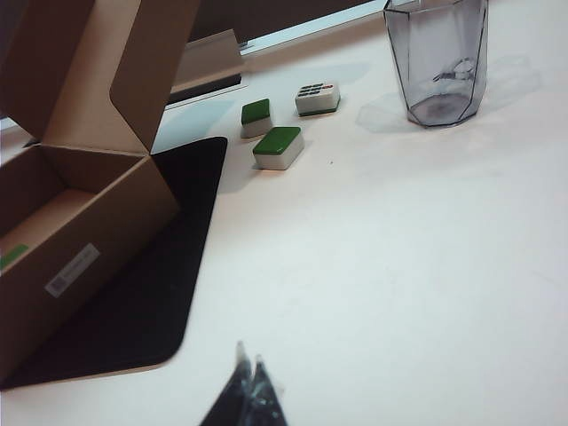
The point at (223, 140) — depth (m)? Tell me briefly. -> From the lens, the point at (223, 140) is about 0.461m away.
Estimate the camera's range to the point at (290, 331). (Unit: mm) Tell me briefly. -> The point at (290, 331) sits 238mm from the camera.
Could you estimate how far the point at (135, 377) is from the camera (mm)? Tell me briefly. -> The point at (135, 377) sits 243mm from the camera.
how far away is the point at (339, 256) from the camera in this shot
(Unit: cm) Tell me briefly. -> The camera is separated from the point at (339, 256) by 27.2cm.
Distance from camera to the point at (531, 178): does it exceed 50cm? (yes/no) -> No.
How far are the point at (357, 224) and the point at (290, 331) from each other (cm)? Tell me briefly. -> The 3D distance between the point at (357, 224) and the point at (290, 331) comes to 9.6cm.
